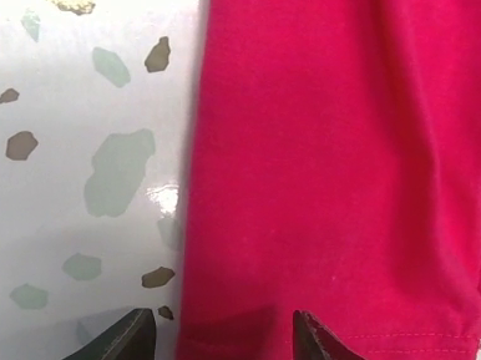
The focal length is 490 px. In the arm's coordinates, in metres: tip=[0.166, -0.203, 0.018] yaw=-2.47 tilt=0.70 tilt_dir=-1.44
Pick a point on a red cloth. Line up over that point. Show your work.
Red cloth: at (419, 101)
Going straight down, the gripper lands at: (213, 311)
Gap right in the picture ≈ 0.070 m
Gap up in the picture ≈ 0.066 m
Picture right, in the arm's axes = (cos(yaw), sin(yaw)) = (cos(-2.47), sin(-2.47)) = (-0.783, -0.622)
Picture up, in the arm's axes = (-sin(yaw), cos(yaw)) = (0.622, -0.783)
Move = gap right · picture right + gap up · picture up = 0.070 · (-0.783, -0.622) + 0.066 · (0.622, -0.783) = (-0.014, -0.095) m
Goal = tip + move = (0.166, -0.203) + (-0.014, -0.095) = (0.152, -0.298) m
Length of the move = √((-0.014)² + (-0.095)²) = 0.096 m
Lined up before the move (within 0.02 m)? 0.096 ≥ 0.02, so no
